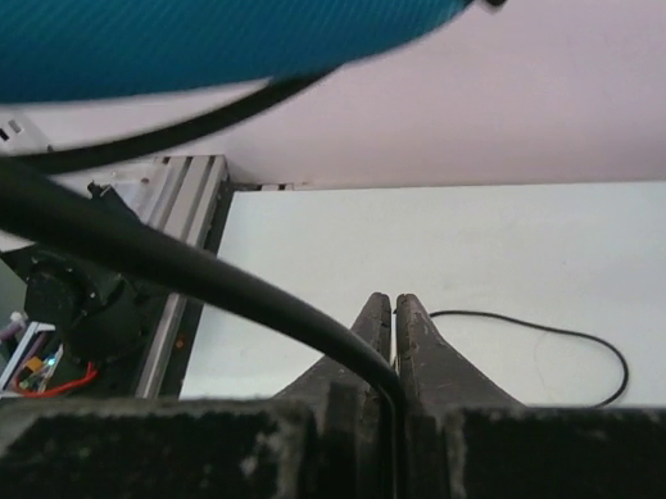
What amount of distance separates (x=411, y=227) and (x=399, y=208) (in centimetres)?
3.8

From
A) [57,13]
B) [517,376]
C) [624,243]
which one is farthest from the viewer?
[624,243]

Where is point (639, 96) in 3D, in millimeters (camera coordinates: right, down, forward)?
(386, -193, 652)

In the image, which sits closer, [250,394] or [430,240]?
[250,394]

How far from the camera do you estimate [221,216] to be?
66.8 cm

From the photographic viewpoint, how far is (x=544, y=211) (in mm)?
619

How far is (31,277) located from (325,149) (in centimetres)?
40.1

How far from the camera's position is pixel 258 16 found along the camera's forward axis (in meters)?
0.12

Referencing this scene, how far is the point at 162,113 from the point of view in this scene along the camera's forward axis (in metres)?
0.71

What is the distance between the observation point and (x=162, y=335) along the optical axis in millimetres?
515

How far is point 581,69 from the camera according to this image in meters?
0.64

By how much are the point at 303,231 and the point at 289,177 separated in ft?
0.54

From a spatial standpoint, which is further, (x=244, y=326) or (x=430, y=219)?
(x=430, y=219)

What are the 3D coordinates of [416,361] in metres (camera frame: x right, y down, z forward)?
(0.014, 0.019, 0.095)

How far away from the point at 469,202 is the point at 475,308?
0.17m

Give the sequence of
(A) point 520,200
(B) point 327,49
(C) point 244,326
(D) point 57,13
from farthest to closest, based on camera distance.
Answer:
(A) point 520,200, (C) point 244,326, (B) point 327,49, (D) point 57,13

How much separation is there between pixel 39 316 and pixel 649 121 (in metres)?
0.71

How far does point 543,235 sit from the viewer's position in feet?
1.92

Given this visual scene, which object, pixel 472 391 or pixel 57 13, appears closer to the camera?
pixel 472 391

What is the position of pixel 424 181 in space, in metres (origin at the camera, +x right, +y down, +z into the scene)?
(0.126, -0.094, 0.751)

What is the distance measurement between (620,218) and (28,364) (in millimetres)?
606

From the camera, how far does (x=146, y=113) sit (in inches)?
27.95

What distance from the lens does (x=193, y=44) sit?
11.3cm
